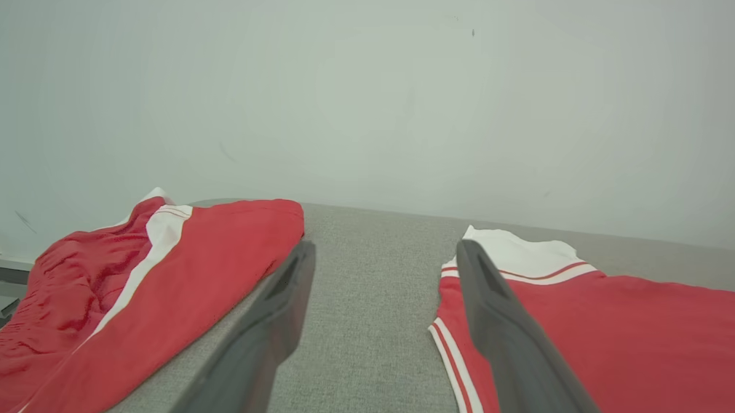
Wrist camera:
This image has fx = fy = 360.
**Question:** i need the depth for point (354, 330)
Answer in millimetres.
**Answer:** 262 millimetres

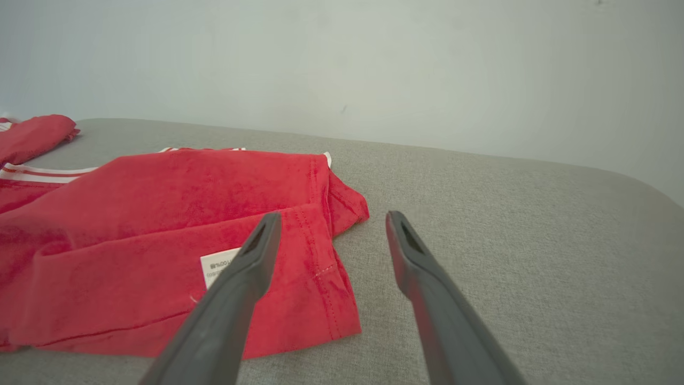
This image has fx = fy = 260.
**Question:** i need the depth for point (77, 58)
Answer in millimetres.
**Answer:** 595 millimetres

